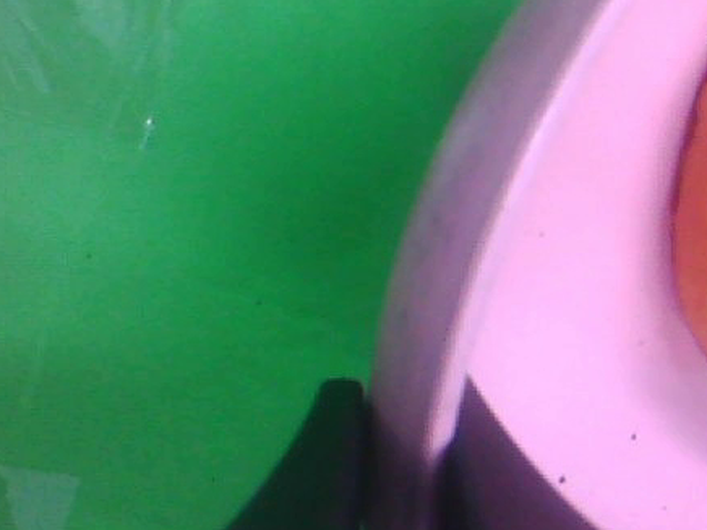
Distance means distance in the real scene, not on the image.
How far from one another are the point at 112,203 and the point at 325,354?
0.271 feet

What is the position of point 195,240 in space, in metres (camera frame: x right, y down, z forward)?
(-0.041, -0.006, 0.214)

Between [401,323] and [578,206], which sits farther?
[578,206]

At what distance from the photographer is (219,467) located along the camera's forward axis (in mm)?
243

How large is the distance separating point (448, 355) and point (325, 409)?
2.2cm

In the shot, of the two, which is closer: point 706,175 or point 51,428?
point 706,175

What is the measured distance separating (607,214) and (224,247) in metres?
0.11

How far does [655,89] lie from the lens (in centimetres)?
13.9

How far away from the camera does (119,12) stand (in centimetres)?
18.8

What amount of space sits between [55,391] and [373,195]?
0.330 ft

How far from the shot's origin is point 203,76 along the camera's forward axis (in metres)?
0.20

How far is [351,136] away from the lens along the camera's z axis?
0.754ft

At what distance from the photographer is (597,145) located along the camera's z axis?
5.30 inches

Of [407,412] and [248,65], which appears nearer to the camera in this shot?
[407,412]

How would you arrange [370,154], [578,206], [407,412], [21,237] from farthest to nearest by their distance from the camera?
[370,154] → [21,237] → [578,206] → [407,412]

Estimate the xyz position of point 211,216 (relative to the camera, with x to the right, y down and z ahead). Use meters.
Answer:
(-0.037, -0.013, 0.215)

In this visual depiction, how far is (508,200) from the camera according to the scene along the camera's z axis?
86mm

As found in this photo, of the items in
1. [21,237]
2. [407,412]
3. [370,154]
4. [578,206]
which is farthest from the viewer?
[370,154]

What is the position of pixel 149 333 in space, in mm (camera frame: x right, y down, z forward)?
(-53, 18, 216)

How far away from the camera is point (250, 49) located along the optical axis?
0.680 feet

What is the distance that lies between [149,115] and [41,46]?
2.9 cm

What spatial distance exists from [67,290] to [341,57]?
9.4cm

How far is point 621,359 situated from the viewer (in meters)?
0.15
